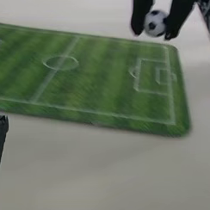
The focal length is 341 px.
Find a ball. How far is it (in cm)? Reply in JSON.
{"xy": [156, 23], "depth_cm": 32.7}
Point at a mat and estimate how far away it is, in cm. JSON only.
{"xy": [56, 68], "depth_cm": 31.2}
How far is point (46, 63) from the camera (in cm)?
32.1
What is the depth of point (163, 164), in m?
0.204
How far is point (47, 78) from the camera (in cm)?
29.0
